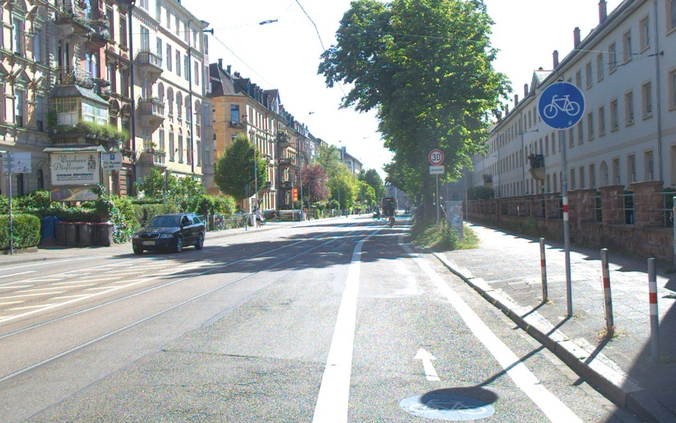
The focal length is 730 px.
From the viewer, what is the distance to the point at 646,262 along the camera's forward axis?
15023 millimetres

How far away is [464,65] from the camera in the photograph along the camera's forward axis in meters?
30.8

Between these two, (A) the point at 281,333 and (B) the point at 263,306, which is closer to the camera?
(A) the point at 281,333

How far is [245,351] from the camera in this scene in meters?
8.11

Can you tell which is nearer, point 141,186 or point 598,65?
point 598,65

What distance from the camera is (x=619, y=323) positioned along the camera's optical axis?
8204 mm

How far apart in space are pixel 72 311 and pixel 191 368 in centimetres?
545

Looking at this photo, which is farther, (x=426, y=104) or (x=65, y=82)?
(x=65, y=82)

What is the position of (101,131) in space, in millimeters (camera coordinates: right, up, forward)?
(-14008, 4549, 43074)

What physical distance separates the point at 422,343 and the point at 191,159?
2510 inches

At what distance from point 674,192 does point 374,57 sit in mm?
25522

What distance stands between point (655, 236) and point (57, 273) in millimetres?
14887

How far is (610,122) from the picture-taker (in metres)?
40.4

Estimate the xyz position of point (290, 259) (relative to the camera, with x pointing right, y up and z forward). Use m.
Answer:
(-1.42, -1.38, 21.65)

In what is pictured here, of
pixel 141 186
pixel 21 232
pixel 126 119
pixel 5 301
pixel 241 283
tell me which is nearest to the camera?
pixel 5 301

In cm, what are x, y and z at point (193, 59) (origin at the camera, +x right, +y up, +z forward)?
(-1407, 1410, 7077)

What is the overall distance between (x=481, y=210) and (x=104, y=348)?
156ft

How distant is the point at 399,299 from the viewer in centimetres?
1220

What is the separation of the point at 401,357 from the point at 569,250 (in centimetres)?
1355

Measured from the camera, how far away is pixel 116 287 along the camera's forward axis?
15515 millimetres

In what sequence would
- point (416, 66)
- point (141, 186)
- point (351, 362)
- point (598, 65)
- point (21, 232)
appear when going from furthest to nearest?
1. point (141, 186)
2. point (598, 65)
3. point (416, 66)
4. point (21, 232)
5. point (351, 362)

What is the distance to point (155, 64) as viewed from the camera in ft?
190

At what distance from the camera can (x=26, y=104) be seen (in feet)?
132
